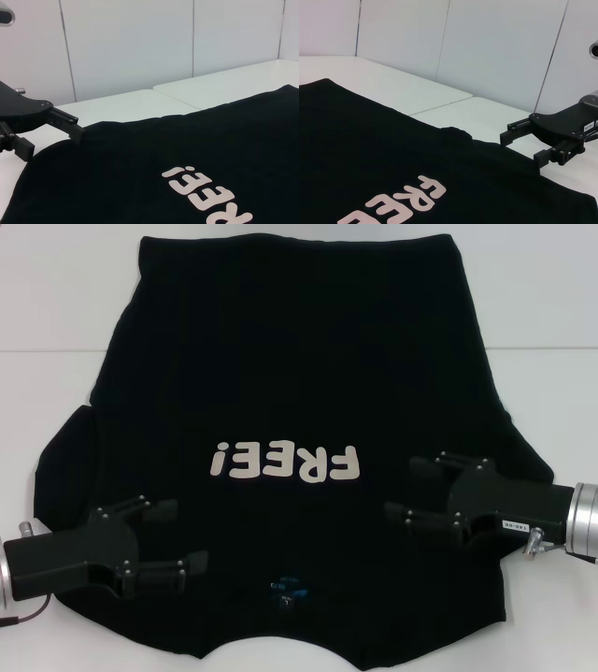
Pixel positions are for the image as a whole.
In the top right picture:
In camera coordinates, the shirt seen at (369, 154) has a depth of 45.5 centimeters.
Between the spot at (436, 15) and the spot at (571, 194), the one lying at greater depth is the spot at (436, 15).
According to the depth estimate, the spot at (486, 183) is 43.9 centimeters from the camera.
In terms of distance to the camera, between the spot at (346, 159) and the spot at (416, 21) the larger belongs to the spot at (416, 21).
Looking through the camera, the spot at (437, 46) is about 105.3 centimeters away.
